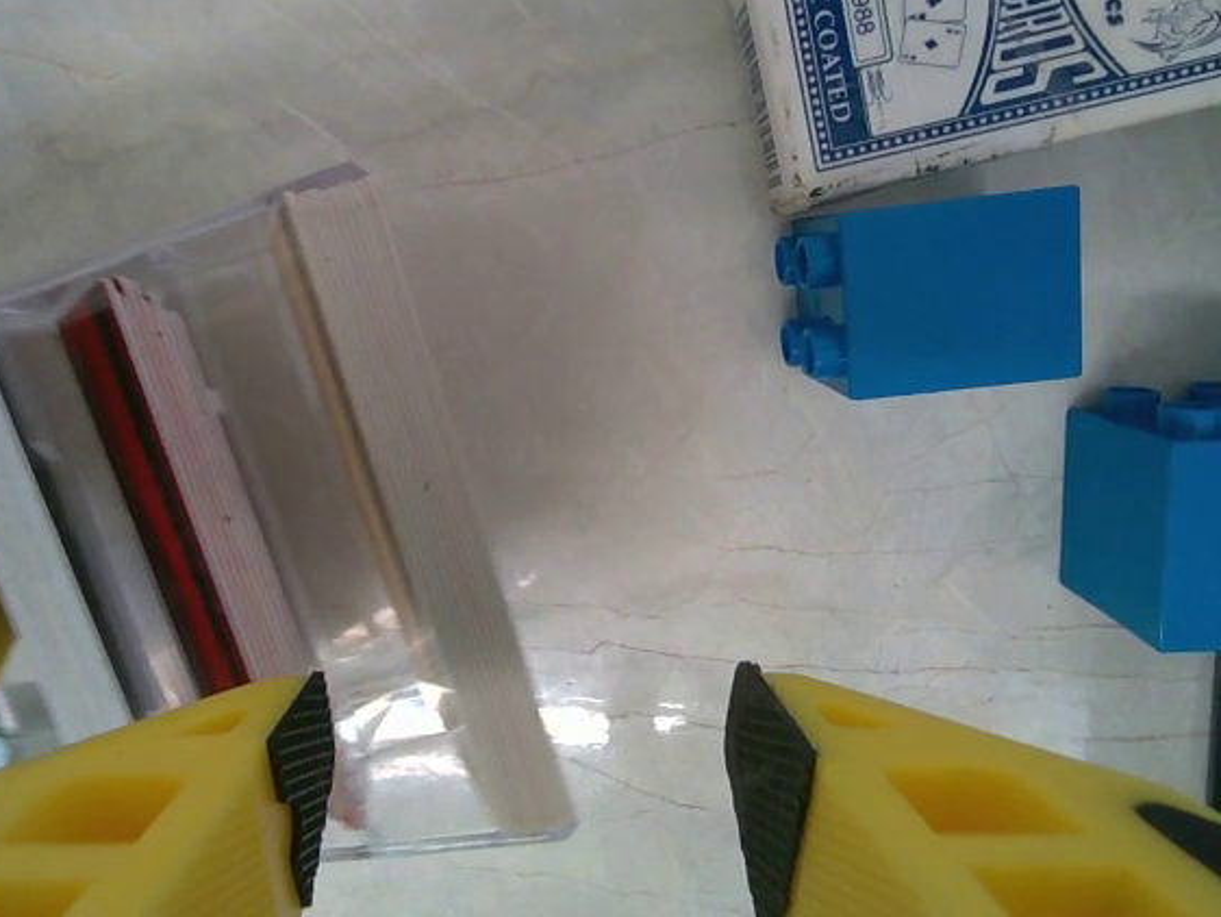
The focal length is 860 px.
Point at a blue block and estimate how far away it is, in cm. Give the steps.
Location: (948, 296)
Endpoints: (923, 204), (943, 390)
Size in the image = √((943 − 923)² + (390 − 204)²) = 187 px
True size ≈ 3.1 cm
Depth = focal length × true size / size in the image = 860 × 3.1 / 187 = 14.3 cm
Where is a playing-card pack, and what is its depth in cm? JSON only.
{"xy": [928, 16], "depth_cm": 14.5}
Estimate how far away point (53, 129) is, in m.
0.176
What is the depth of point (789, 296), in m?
0.173
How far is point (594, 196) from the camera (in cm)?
17.2
